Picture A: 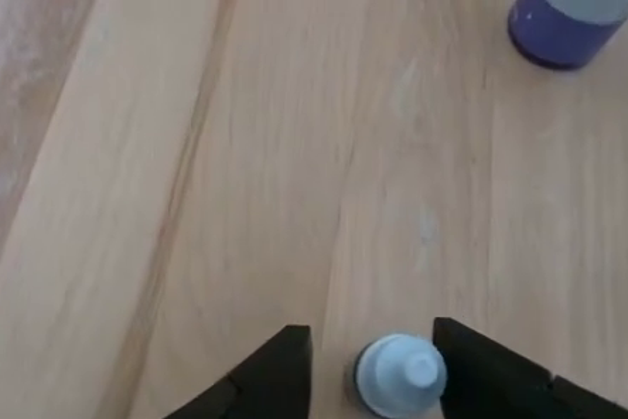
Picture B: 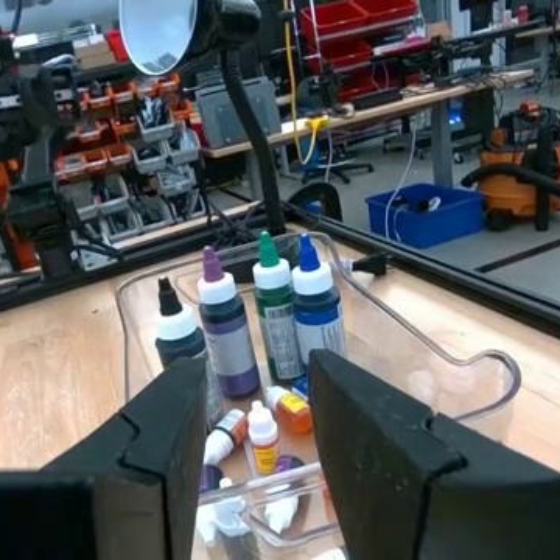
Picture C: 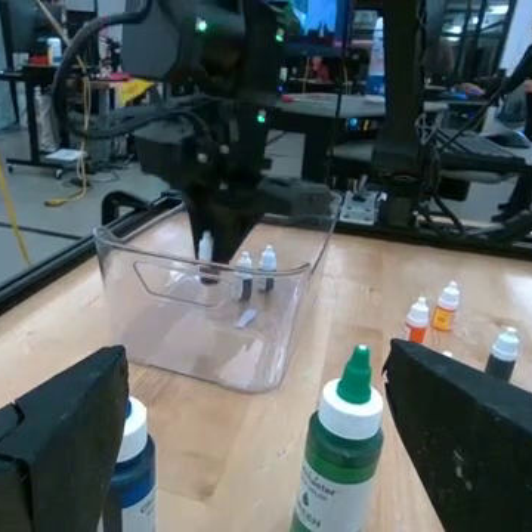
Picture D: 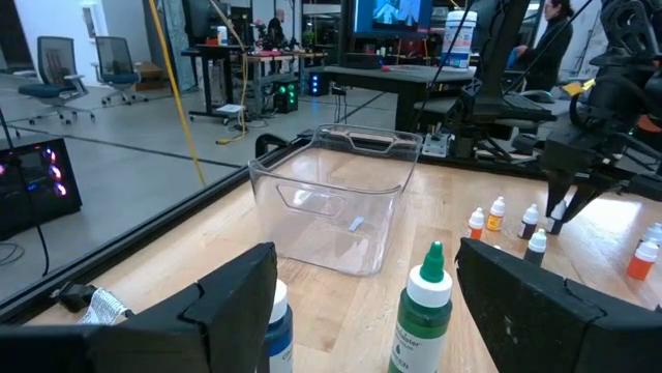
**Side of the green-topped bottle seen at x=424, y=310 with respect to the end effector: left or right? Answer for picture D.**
right

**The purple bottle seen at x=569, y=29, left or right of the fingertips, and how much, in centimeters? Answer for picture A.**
right: 6.8 cm

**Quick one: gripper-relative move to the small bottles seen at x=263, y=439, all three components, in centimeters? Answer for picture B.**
right: 2.3 cm / down: 14.5 cm / forward: 16.2 cm

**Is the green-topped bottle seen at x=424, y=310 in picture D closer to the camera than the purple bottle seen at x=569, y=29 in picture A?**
no

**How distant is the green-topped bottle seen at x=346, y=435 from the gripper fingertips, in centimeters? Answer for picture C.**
12.4 cm

